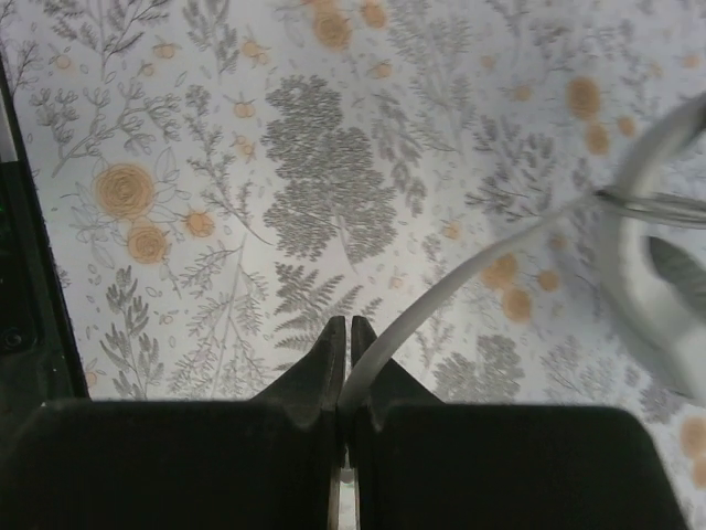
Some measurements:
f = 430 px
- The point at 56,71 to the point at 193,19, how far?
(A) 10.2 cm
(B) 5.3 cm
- A
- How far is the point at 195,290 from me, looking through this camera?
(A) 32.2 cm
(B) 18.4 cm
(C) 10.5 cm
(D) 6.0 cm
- A
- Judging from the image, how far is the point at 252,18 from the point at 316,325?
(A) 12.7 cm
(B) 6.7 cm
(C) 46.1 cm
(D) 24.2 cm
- D
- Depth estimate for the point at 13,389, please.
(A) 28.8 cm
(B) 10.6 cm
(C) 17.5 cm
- A
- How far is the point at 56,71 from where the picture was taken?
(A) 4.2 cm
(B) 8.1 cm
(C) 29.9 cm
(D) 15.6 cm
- C
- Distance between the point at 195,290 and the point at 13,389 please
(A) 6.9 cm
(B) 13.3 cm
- B
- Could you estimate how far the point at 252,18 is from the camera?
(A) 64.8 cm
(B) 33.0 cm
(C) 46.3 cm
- B
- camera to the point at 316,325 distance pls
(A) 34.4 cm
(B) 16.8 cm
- A
